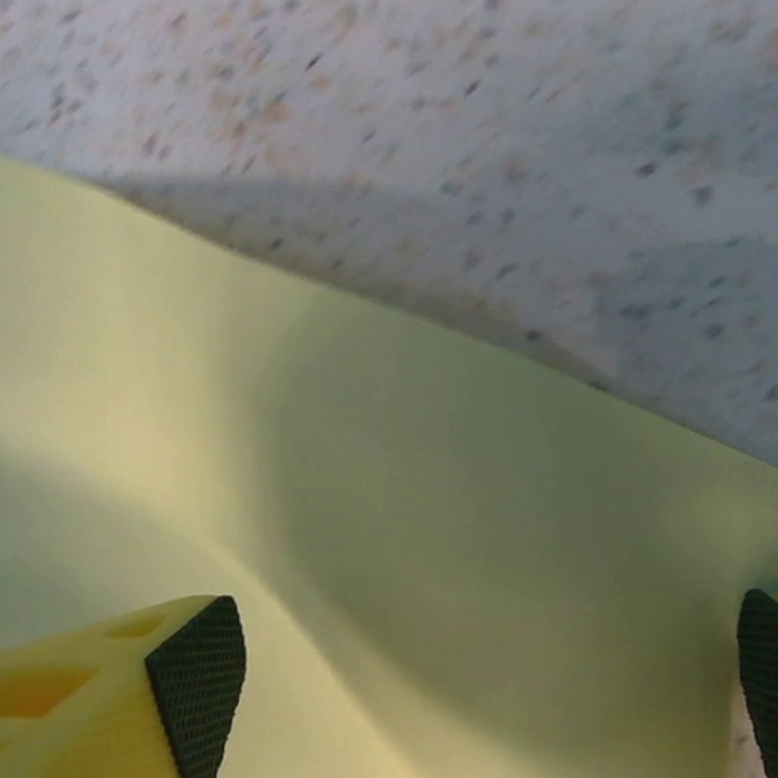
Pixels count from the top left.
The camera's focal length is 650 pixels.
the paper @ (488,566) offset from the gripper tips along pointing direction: 1.3 cm.
